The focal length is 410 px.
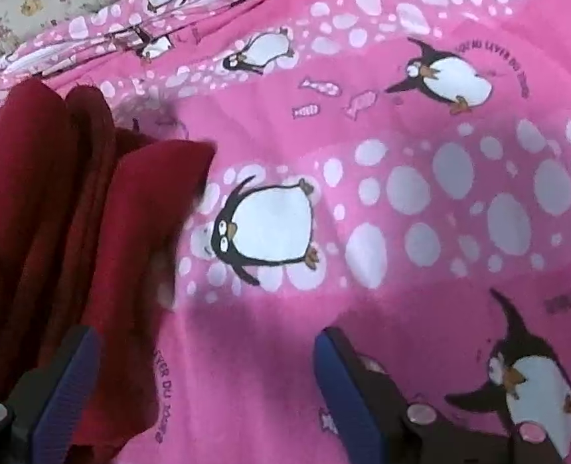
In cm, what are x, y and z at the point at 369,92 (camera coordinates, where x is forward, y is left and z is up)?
(18.9, -4.3, 6.7)

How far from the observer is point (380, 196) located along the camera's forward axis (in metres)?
0.155

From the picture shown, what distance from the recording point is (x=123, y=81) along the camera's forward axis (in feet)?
0.957

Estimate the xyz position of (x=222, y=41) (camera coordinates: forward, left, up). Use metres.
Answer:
(0.273, 0.041, 0.140)

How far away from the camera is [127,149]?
20.9 centimetres

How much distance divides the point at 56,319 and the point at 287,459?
10.2cm

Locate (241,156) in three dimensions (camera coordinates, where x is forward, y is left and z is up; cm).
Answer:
(19.5, 2.1, 3.6)

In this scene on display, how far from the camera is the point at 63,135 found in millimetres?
167

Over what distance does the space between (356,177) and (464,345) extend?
0.260ft

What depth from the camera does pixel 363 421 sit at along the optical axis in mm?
83

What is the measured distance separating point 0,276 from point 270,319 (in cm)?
10.5

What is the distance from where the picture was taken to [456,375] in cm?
11.4

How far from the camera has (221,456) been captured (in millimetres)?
128

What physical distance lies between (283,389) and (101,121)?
16.0cm

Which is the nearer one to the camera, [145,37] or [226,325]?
[226,325]

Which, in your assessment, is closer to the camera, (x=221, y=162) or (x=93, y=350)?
(x=93, y=350)

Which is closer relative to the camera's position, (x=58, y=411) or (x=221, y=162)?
(x=58, y=411)

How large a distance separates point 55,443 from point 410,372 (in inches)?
4.02

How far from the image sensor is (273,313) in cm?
14.7

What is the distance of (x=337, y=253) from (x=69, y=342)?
0.096 metres

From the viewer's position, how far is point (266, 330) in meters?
0.145

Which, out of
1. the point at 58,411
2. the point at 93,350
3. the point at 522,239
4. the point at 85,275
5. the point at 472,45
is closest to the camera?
the point at 58,411

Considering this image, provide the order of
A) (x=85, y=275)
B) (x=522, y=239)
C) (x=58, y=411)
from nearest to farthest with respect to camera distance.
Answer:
1. (x=58, y=411)
2. (x=522, y=239)
3. (x=85, y=275)
